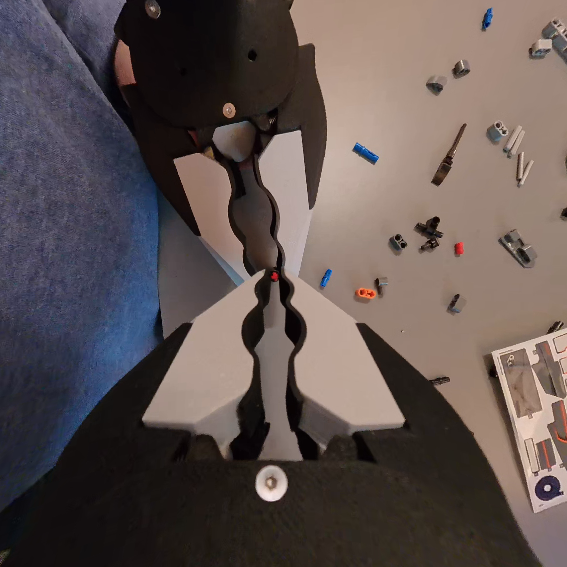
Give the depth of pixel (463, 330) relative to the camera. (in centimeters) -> approximately 24.4 centimeters
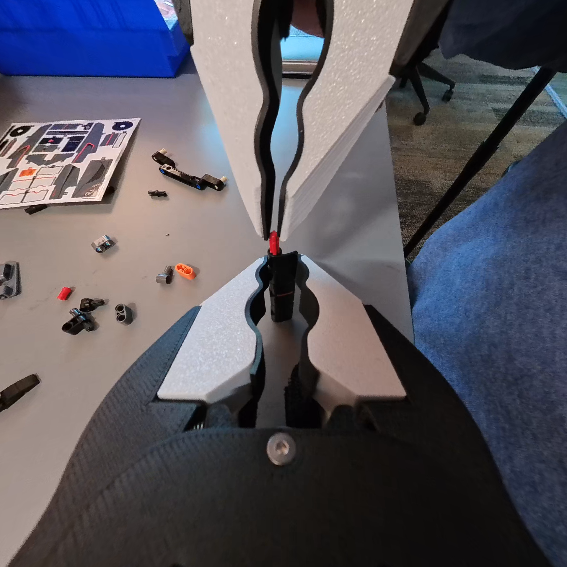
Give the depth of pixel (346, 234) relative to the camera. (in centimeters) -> approximately 21.3 centimeters
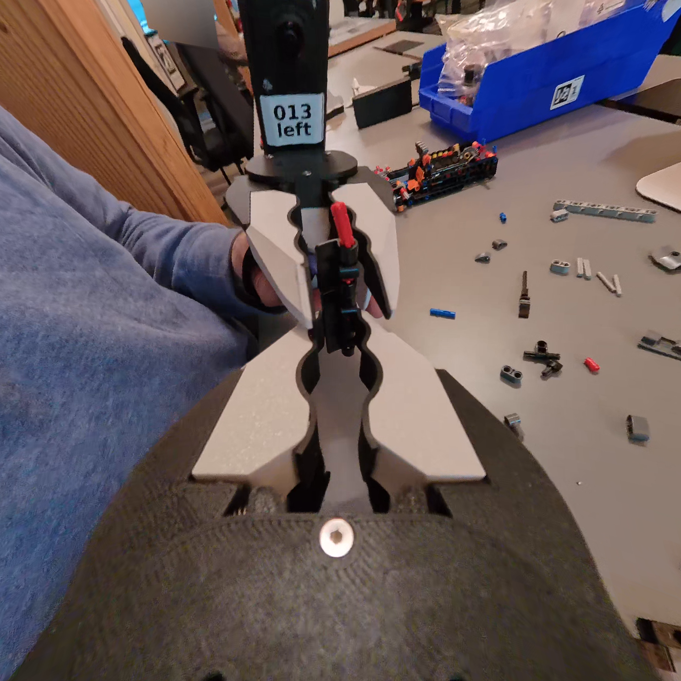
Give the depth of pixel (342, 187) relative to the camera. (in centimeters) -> approximately 16.8 centimeters
